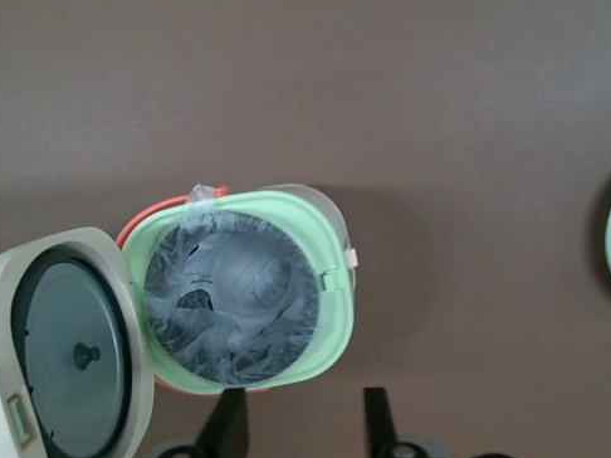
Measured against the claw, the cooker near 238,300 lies left.
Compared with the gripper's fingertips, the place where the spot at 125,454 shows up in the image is lower.
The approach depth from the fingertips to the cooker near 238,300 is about 219 mm.
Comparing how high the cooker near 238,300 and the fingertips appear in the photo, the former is higher.
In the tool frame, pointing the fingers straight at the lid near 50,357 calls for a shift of 170 mm to the left and 43 mm down.
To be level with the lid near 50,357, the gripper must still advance 138 mm.
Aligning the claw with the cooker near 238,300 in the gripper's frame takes 69 mm to the left and 27 mm down.
